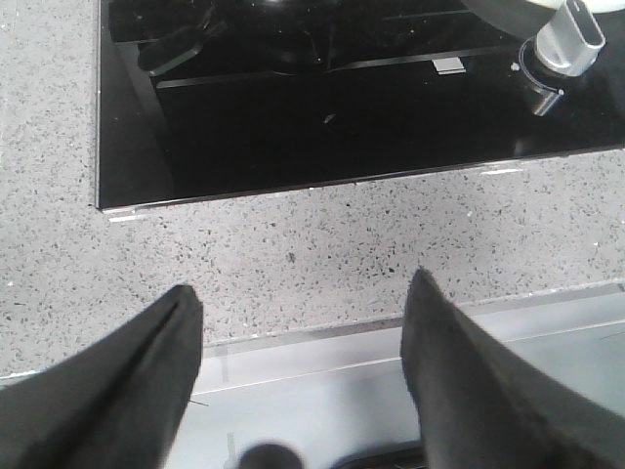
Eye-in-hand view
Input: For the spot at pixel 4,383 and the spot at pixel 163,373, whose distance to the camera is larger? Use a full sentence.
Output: From the camera's viewpoint, the farther of the spot at pixel 4,383 and the spot at pixel 163,373 is the spot at pixel 4,383.
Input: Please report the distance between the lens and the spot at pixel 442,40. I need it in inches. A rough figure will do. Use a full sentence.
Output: The camera is separated from the spot at pixel 442,40 by 14 inches.
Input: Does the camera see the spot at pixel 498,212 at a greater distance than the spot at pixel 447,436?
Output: Yes.
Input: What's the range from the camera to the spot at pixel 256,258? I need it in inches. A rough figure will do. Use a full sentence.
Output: Measured from the camera, the spot at pixel 256,258 is 11 inches away.
